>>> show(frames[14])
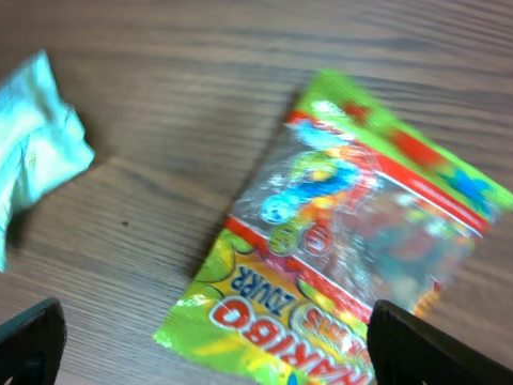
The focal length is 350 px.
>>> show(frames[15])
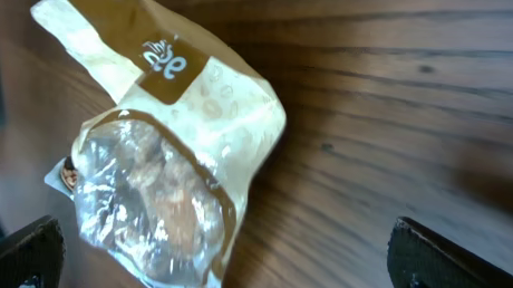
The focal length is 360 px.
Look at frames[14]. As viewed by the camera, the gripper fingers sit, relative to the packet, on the right.
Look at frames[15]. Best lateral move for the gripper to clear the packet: right.
